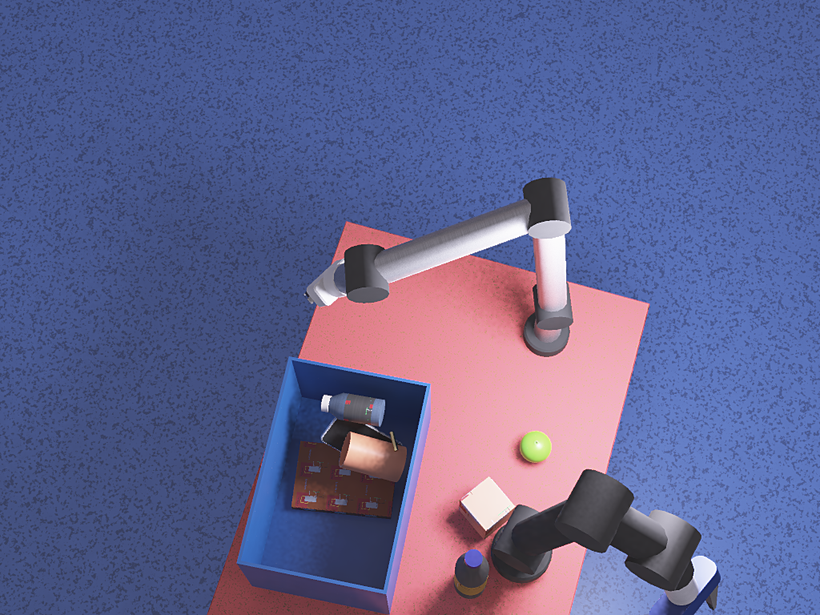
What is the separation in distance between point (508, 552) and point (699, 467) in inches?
44.42

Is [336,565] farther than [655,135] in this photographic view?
No

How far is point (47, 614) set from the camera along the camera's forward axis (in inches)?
127.85

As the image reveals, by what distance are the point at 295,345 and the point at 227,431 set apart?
10.97 inches

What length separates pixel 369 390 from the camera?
251.8 centimetres

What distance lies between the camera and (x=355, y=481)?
2565 millimetres

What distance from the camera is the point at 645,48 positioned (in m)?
3.802

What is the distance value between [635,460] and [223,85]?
1.520 metres

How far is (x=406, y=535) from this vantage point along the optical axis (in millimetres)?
2548

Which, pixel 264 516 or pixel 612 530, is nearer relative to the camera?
pixel 612 530

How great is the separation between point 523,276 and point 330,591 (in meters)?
0.757

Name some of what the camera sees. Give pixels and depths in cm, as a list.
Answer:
- mug [372, 457]: 245.5 cm
- bottle [355, 408]: 244.3 cm

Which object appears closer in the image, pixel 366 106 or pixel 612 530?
pixel 612 530

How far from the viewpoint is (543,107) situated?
147.10 inches

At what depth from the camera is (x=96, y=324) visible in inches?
138.51

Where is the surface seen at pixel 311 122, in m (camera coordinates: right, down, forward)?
(-0.268, -0.507, 3.729)

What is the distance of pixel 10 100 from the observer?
12.355 feet

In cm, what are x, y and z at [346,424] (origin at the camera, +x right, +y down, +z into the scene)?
(-11.7, 21.5, 250.3)
